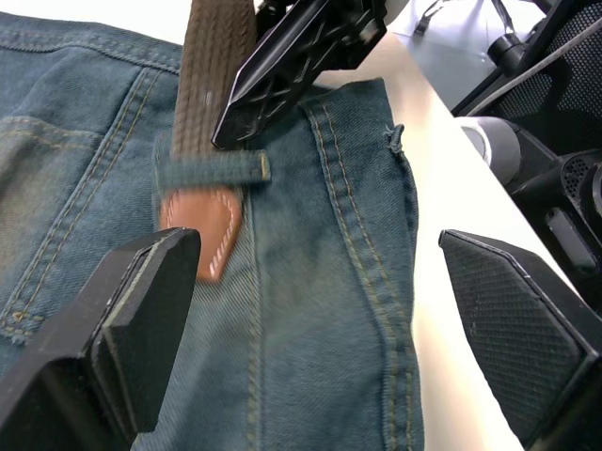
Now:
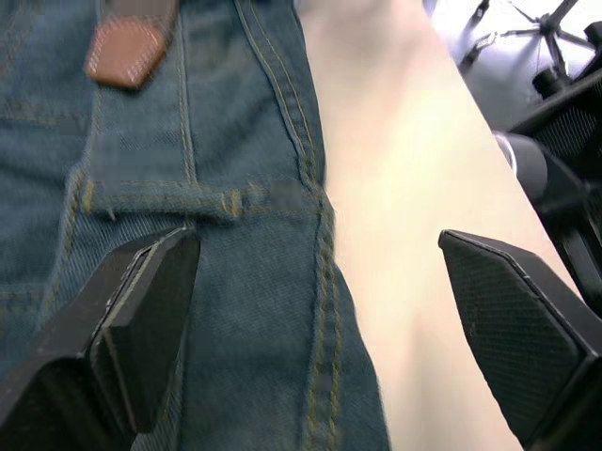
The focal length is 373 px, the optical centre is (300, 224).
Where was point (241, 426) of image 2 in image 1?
out of view
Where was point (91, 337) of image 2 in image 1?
on the gripper
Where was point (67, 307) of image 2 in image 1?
on the gripper
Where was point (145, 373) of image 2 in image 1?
on the gripper
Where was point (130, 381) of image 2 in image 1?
on the gripper
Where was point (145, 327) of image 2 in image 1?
on the gripper
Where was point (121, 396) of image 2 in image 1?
on the gripper
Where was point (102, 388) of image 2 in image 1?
on the gripper
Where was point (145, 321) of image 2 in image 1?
on the gripper
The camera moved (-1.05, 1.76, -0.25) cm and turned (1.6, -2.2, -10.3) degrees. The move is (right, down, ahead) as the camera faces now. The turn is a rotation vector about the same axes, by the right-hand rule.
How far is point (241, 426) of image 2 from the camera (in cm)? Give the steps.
Match in image 1: out of view, so can't triangulate
Depth by eye ≈ 10.9 cm
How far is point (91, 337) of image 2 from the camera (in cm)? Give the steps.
Match in image 1: it moves with the camera, so can't triangulate
Depth by eye ≈ 5.5 cm
